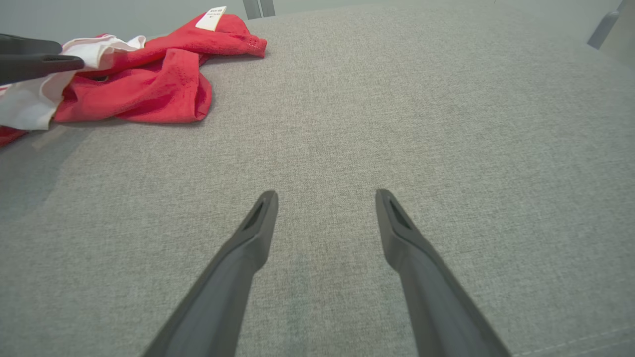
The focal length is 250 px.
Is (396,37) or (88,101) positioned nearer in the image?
(88,101)

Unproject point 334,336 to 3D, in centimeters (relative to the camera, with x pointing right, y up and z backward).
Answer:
(0.9, -8.1, -12.4)

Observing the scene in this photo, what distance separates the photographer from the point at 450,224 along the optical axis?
145 millimetres

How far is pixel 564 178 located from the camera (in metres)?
0.15

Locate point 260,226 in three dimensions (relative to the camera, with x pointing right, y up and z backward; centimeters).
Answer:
(-1.9, -1.7, -8.4)

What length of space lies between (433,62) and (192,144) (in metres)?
0.23

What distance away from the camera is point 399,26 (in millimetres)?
295

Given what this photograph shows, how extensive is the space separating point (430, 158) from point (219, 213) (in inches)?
5.77

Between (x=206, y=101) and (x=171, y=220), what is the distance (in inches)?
4.12

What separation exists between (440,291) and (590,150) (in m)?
0.20

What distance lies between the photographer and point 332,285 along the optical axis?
0.437 ft

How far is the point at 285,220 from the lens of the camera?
15.1 centimetres

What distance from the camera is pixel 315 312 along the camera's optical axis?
0.422ft

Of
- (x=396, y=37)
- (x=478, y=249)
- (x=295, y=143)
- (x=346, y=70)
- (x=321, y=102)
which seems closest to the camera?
(x=478, y=249)

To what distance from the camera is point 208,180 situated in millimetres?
169

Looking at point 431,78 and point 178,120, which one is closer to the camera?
point 178,120

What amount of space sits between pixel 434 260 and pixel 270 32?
33.1cm

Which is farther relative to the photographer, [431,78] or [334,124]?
[431,78]

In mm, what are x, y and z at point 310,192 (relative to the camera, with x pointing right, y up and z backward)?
(-4, -10, -160)

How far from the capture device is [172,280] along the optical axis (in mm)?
138

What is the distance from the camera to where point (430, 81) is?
0.22 m

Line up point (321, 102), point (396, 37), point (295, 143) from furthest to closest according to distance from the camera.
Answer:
point (396, 37) → point (321, 102) → point (295, 143)

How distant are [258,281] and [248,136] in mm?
107
